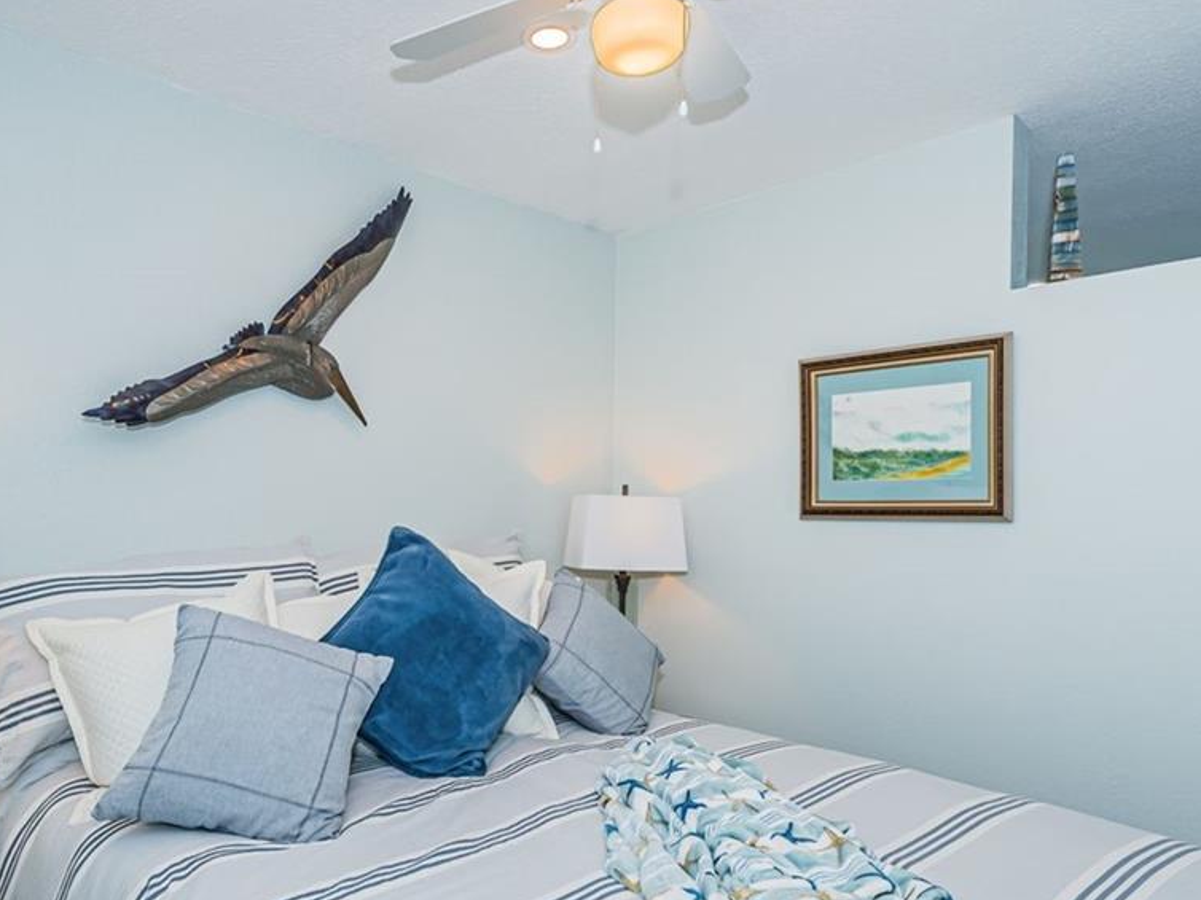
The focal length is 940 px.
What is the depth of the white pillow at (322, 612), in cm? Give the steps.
Edge pixels: (273, 618), (358, 597)
Real span ≈ 21.8 cm
Span in the image = √((358 − 273)² + (618 − 597)²) = 88 px
Depth = focal length × real span ÷ span in the image = 940 × 21.8 ÷ 88 = 232.9 cm
